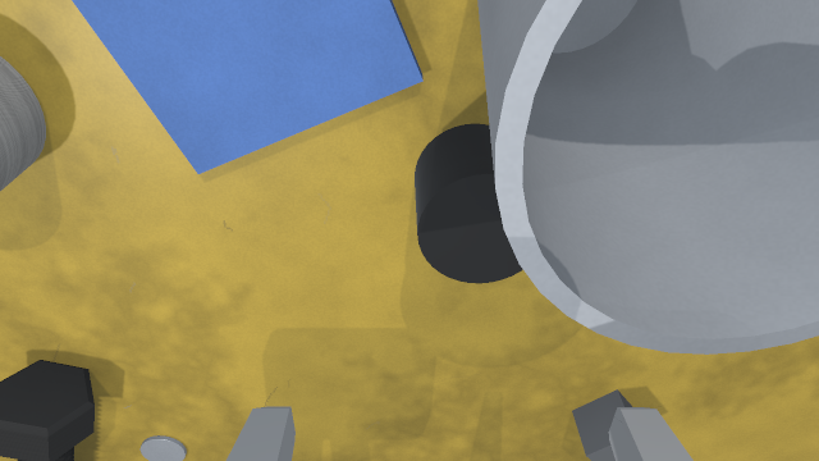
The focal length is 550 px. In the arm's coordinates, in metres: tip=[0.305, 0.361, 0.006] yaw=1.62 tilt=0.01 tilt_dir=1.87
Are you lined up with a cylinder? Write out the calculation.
Cylinder: at (462, 208)
Spot straight below the gripper: (436, 249)
Error right in the picture ≈ 0.006 m
Error up in the picture ≈ 0.014 m
Picture right, in the arm's axes = (cos(yaw), sin(yaw)) = (cos(1.62), sin(1.62)) = (-0.049, 0.999)
Picture up, in the arm's axes = (-sin(yaw), cos(yaw)) = (-0.999, -0.049)
Move = error right · picture right + error up · picture up = 0.006 · (-0.049, 0.999) + 0.014 · (-0.999, -0.049) = (-0.014, 0.005) m
New position = tip + move = (0.305, 0.361) + (-0.014, 0.005) = (0.291, 0.366) m
Length of the move = √((-0.014)² + 0.005²) = 0.015 m
Lined up (within 0.02 m)? 0.015 < 0.02, so yes
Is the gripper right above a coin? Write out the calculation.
Coin: at (163, 448)
Spot straight below the gripper: (436, 249)
Error right in the picture ≈ -0.116 m
Error up in the picture ≈ -0.132 m
Picture right, in the arm's axes = (cos(yaw), sin(yaw)) = (cos(1.62), sin(1.62)) = (-0.049, 0.999)
Picture up, in the arm's axes = (-sin(yaw), cos(yaw)) = (-0.999, -0.049)
Move = error right · picture right + error up · picture up = -0.116 · (-0.049, 0.999) + (-0.132) · (-0.999, -0.049) = (0.138, -0.109) m
New position = tip + move = (0.305, 0.361) + (0.138, -0.109) = (0.443, 0.252) m
Length of the move = √(0.138² + (-0.109)²) = 0.176 m
Lined up (within 0.02 m)? 0.176 ≥ 0.02, so no
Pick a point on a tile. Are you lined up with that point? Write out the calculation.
Tile: at (252, 65)
Spot straight below the gripper: (436, 249)
Error right in the picture ≈ -0.050 m
Error up in the picture ≈ 0.043 m
Picture right, in the arm's axes = (cos(yaw), sin(yaw)) = (cos(1.62), sin(1.62)) = (-0.049, 0.999)
Picture up, in the arm's axes = (-sin(yaw), cos(yaw)) = (-0.999, -0.049)
Move = error right · picture right + error up · picture up = -0.050 · (-0.049, 0.999) + 0.043 · (-0.999, -0.049) = (-0.041, -0.052) m
New position = tip + move = (0.305, 0.361) + (-0.041, -0.052) = (0.264, 0.309) m
Length of the move = √((-0.041)² + (-0.052)²) = 0.066 m
Lined up (within 0.02 m)? 0.066 ≥ 0.02, so no
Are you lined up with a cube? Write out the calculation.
Cube: at (598, 424)
Spot straight below the gripper: (436, 249)
Error right in the picture ≈ 0.072 m
Error up in the picture ≈ -0.104 m
Picture right, in the arm's axes = (cos(yaw), sin(yaw)) = (cos(1.62), sin(1.62)) = (-0.049, 0.999)
Picture up, in the arm's axes = (-sin(yaw), cos(yaw)) = (-0.999, -0.049)
Move = error right · picture right + error up · picture up = 0.072 · (-0.049, 0.999) + (-0.104) · (-0.999, -0.049) = (0.100, 0.077) m
New position = tip + move = (0.305, 0.361) + (0.100, 0.077) = (0.405, 0.438) m
Length of the move = √(0.100² + 0.077²) = 0.126 m
Lined up (within 0.02 m)? 0.126 ≥ 0.02, so no
